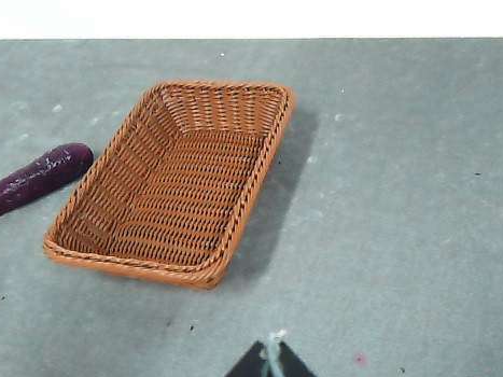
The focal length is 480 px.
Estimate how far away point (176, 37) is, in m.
0.802
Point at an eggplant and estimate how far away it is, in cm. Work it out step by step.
Location: (30, 180)
Endpoints: (27, 165), (42, 196)
Span in the image = sqrt((42 - 27)^2 + (196 - 165)^2) = 34 px
Actual span: about 3.9 cm
Depth = focal length * actual span / span in the image = 480 * 3.9 / 34 = 55.1 cm
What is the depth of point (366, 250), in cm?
48.7
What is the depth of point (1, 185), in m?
0.576
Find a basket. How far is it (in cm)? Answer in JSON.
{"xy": [175, 178], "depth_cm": 57.3}
